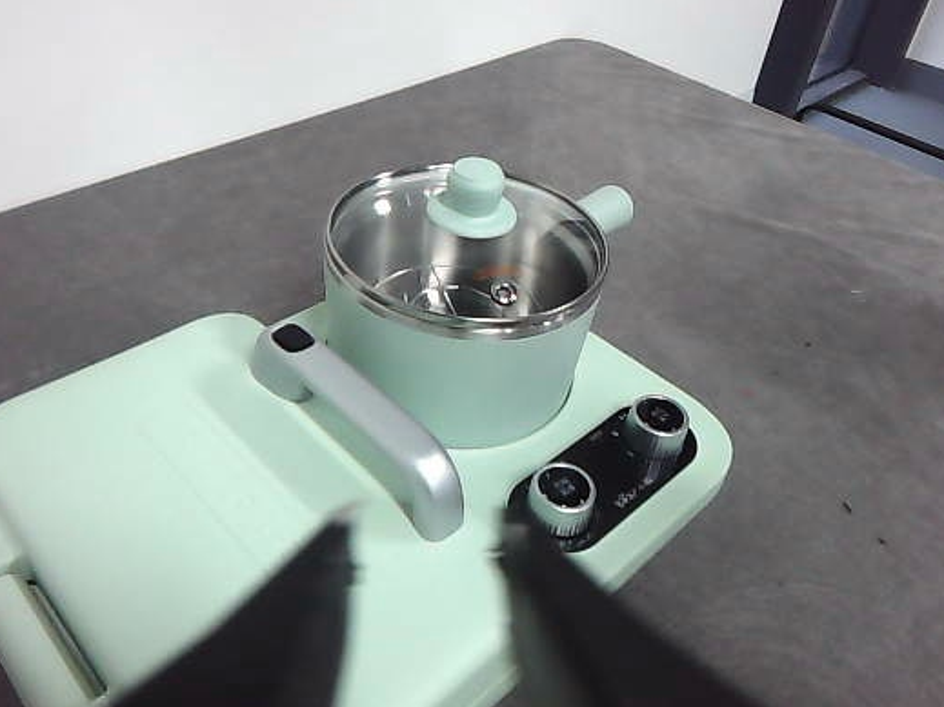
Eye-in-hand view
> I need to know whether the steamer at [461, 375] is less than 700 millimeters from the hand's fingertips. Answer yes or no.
yes
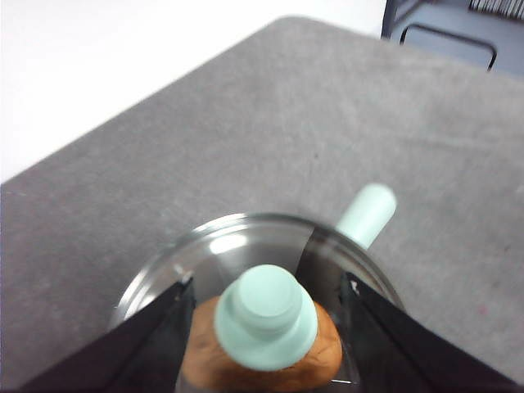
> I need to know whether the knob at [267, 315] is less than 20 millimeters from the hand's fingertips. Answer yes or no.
no
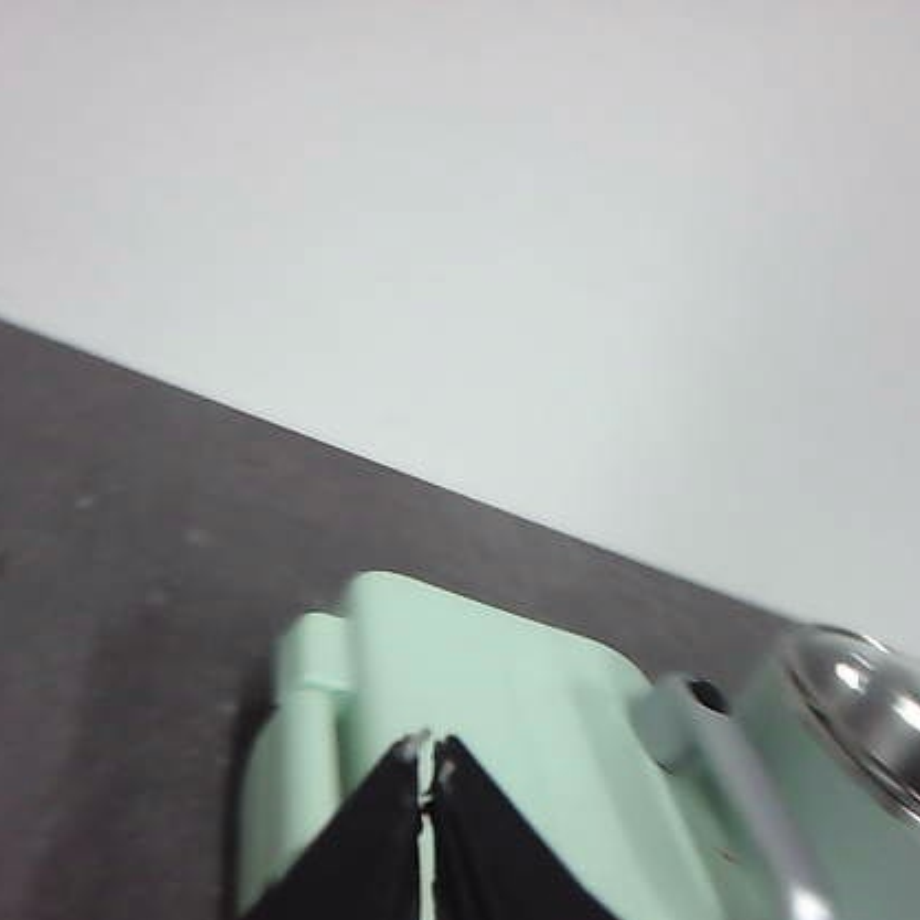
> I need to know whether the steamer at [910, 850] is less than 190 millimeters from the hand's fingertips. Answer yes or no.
no
